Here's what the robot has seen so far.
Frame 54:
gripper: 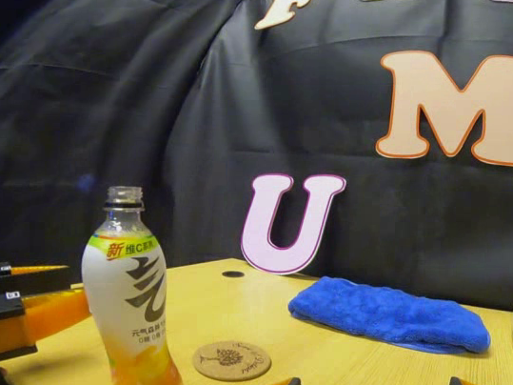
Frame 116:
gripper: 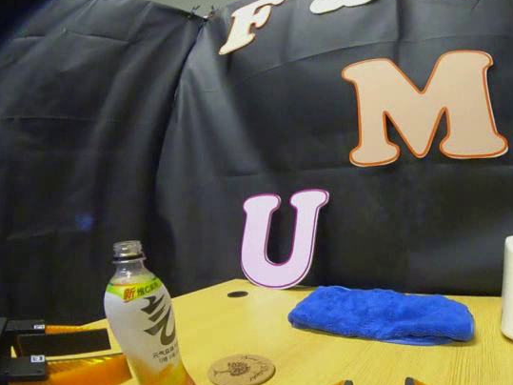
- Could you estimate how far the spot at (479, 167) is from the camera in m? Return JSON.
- {"value_m": 0.533}
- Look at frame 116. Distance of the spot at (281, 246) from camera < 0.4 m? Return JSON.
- {"value": false}
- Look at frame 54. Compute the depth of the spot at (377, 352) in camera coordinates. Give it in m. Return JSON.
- {"value_m": 0.316}
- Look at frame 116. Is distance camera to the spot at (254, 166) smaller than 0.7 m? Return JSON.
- {"value": false}
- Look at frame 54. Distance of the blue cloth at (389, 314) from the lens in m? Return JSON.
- {"value_m": 0.401}
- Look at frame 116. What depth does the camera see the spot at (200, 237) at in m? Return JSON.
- {"value_m": 1.164}
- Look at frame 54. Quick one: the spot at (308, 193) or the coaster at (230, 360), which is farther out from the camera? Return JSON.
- {"value": "spot at (308, 193)"}
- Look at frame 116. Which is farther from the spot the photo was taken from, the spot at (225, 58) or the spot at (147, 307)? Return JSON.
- {"value": "spot at (225, 58)"}
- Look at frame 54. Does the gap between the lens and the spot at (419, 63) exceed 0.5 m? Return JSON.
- {"value": true}
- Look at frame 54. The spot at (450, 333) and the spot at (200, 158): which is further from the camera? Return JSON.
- {"value": "spot at (200, 158)"}
